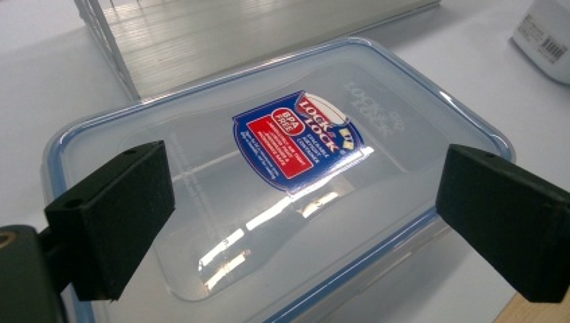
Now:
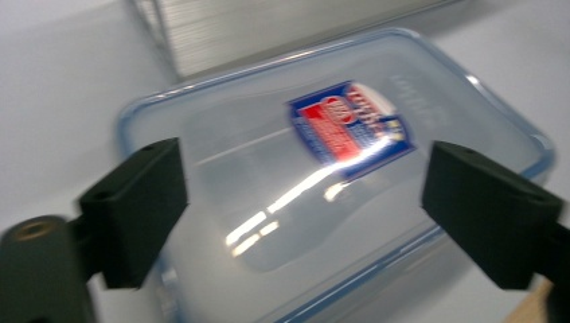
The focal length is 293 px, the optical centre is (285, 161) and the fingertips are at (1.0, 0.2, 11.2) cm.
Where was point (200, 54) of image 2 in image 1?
[163, 75]
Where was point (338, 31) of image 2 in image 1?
[301, 45]
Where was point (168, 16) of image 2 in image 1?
[132, 40]
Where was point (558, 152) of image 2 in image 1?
[514, 150]
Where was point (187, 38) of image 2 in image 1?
[150, 60]
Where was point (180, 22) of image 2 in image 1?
[144, 44]
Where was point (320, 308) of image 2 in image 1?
out of view
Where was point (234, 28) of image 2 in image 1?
[199, 48]
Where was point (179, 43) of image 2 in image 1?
[141, 65]
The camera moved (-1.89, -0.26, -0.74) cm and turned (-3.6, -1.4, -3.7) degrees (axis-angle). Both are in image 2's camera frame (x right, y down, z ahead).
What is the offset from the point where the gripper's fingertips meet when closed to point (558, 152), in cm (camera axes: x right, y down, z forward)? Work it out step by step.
Match in image 1: (514, 150)
Lens distortion: too large to triangulate
Depth ≈ 24.0 cm
Right of the camera ≈ 22.7 cm
Down from the camera ≈ -0.7 cm
Offset = (right, down, depth) − fingertips = (22.7, -0.7, 24.0) − (1.0, 0.2, 11.2) = (21.7, -0.9, 12.8) cm
Is that point where the fingertips would close? no
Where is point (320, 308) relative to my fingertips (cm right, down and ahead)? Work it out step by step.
Match in image 1: out of view, so can't triangulate
Depth ≈ 15.7 cm
Right of the camera = (x − centre x) × depth ÷ focal length = (320 − 285) × 15.7 ÷ 293 = 1.9 cm
Down from the camera = (y − centre y) × depth ÷ focal length = (308 − 161) × 15.7 ÷ 293 = 7.9 cm
Offset = (right, down, depth) − fingertips = (1.9, 7.9, 15.7) − (1.0, 0.2, 11.2) = (0.9, 7.7, 4.5) cm
Is that point where the fingertips would close? no
